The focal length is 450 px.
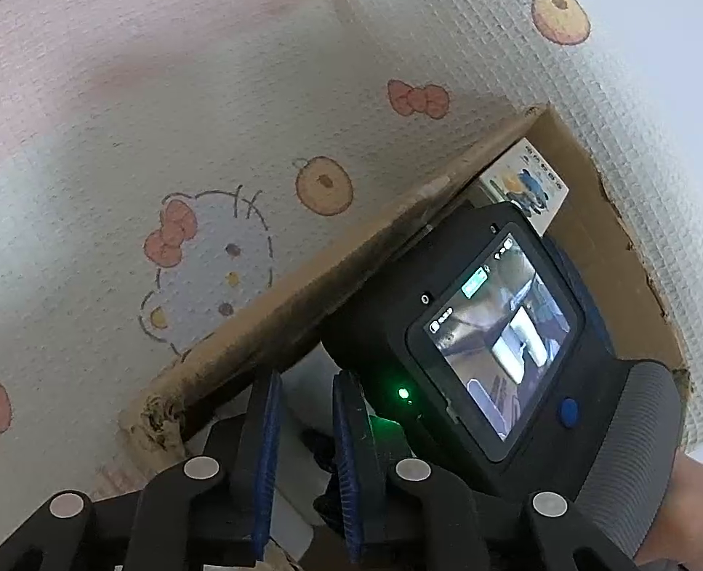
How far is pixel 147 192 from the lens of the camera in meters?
0.28

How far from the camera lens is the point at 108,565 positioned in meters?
0.06

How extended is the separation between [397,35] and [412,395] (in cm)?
29.7

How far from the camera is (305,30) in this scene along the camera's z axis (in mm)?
337

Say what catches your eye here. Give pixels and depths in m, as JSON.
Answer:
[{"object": "pink cartoon-print mat", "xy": [30, 112], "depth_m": 0.238}]

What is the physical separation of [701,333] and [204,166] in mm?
381

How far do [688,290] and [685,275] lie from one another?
1.1 cm

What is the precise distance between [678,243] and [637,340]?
0.248ft

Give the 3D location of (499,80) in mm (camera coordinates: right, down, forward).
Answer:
(118, -158, 310)

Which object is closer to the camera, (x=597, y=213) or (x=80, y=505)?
(x=80, y=505)

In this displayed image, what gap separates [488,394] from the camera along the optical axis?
0.16 m

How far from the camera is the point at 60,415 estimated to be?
8.43 inches

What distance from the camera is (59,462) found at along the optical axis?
0.671 ft

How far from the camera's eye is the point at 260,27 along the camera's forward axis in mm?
326

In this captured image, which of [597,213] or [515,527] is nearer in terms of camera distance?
[515,527]

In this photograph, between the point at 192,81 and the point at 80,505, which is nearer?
the point at 80,505

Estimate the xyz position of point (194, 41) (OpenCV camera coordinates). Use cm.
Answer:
(-12.1, -19.3, 29.9)

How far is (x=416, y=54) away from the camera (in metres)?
0.33
